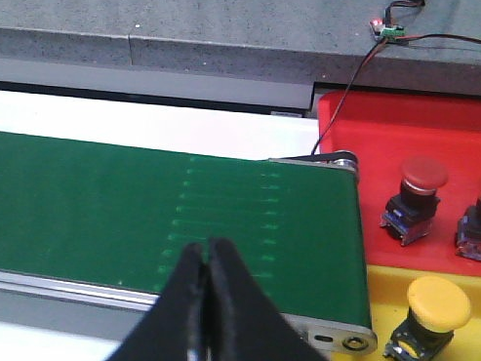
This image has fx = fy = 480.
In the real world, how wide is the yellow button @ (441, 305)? Around 3.7 centimeters
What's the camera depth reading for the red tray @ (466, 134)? Around 56.1 centimeters
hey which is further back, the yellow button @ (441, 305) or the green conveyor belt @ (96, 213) The green conveyor belt
